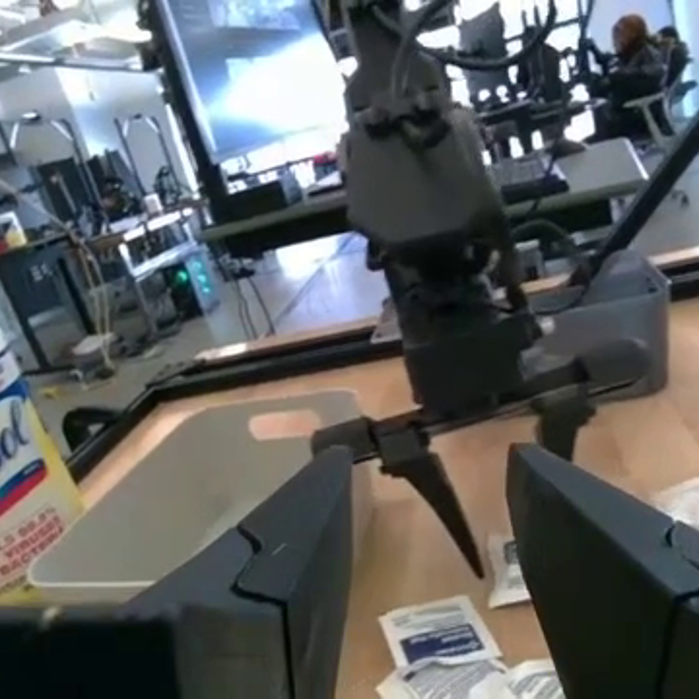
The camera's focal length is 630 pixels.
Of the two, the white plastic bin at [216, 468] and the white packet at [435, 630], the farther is the white plastic bin.
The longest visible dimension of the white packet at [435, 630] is 48 millimetres.
